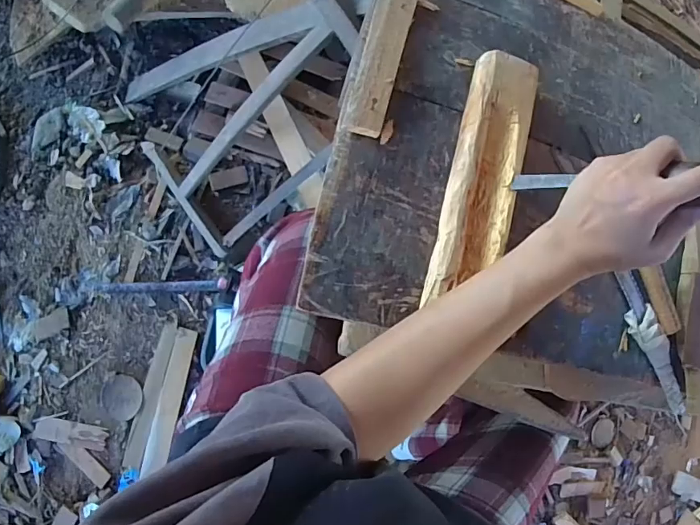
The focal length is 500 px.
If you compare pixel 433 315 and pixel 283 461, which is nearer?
pixel 283 461

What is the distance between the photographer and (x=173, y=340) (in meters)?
1.01

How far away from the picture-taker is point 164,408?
0.95 m

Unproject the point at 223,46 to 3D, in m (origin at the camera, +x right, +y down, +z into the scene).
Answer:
(-0.243, -0.411, 0.844)

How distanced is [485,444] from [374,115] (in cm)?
42.9

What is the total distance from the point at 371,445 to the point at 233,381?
9.23 inches

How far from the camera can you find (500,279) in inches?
12.97

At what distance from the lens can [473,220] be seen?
38.4 cm

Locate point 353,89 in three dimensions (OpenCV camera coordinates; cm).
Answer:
(-0.1, -14.7, 40.0)

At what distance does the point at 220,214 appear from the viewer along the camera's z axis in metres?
1.09

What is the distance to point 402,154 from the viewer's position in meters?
0.41

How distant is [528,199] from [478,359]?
0.565ft

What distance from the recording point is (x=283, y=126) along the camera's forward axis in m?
1.04

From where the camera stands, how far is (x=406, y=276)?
395mm

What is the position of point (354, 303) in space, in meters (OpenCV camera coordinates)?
(0.003, 0.032, 0.386)

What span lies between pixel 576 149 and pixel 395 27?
20.8 centimetres

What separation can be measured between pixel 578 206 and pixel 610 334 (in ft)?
0.59

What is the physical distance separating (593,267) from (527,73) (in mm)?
201

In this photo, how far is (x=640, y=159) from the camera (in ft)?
0.91
